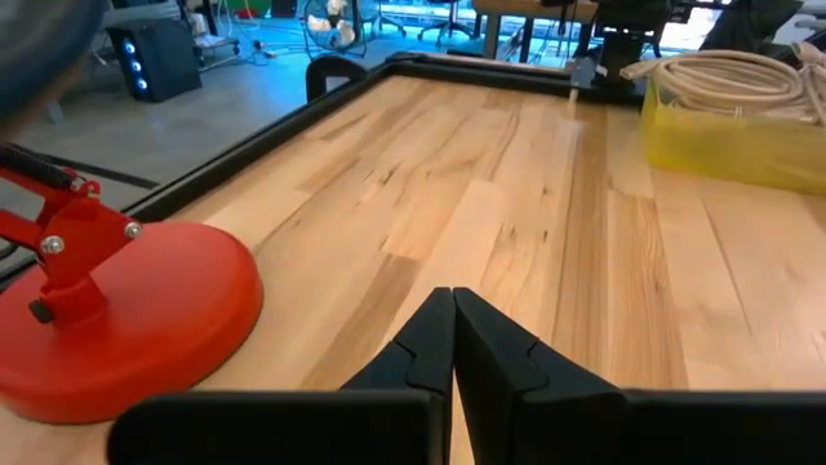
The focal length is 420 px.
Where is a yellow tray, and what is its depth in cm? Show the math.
Location: (755, 150)
Edges: (726, 179), (742, 118)
Apparent size = sqrt((742 - 726)**2 + (179 - 118)**2) = 63 px
Real size ~ 6.4 cm
Distance from the camera = focal length * real size / apparent size = 420 * 6.4 / 63 = 42.7 cm
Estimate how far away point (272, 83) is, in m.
3.50
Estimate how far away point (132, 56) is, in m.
2.91
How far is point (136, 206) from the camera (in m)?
0.34
